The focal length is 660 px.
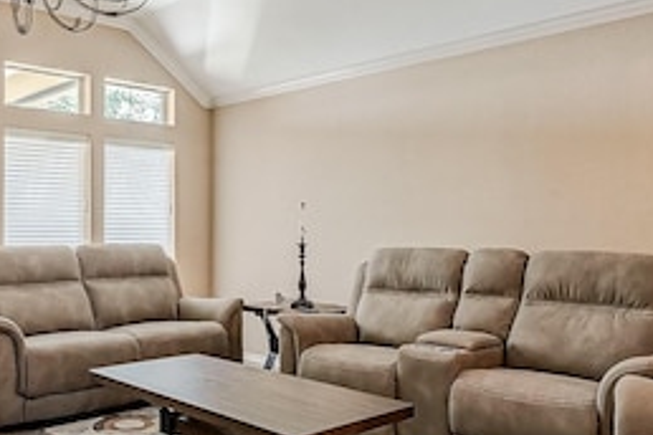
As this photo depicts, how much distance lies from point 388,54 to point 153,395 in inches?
132

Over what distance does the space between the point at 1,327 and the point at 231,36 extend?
10.2 feet

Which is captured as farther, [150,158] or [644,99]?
[150,158]

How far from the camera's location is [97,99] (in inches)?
208

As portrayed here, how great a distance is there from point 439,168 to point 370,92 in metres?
0.84

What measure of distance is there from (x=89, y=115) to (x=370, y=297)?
2.70 metres

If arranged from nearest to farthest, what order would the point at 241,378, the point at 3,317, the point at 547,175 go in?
1. the point at 241,378
2. the point at 3,317
3. the point at 547,175

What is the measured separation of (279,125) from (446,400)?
10.1ft

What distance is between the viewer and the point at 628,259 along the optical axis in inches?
157

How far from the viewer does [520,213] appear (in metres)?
4.76

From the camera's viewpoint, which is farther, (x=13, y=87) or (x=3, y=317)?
(x=13, y=87)

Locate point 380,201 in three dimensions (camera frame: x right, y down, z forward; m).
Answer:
(0.33, -0.12, 5.32)

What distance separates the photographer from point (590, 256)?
410cm

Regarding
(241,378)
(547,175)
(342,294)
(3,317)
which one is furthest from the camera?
(342,294)

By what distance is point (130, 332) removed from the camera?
4.18 metres

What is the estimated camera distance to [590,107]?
4561mm

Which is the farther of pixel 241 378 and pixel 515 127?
pixel 515 127

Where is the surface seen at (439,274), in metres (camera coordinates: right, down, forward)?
(0.64, 0.37, 4.55)

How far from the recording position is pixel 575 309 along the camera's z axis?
4.01 m

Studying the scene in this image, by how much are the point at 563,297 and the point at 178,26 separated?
3.55 meters

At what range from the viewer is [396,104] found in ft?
17.4

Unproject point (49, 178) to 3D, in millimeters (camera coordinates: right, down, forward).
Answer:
(-2246, -324, 4957)

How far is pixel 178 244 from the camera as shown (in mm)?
6061
